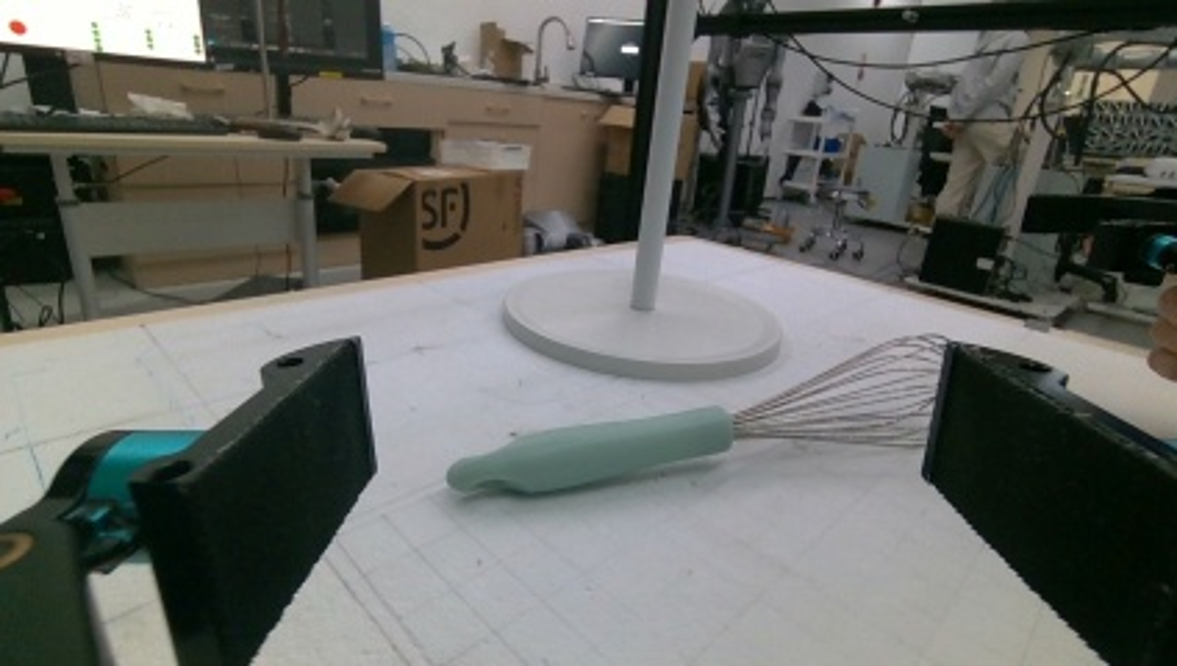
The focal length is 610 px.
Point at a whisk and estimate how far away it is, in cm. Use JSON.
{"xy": [864, 406], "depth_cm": 36.7}
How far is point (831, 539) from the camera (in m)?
0.25
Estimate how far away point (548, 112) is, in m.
3.14
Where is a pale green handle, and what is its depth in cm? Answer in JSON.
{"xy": [562, 459], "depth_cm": 25.4}
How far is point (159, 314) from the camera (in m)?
0.40
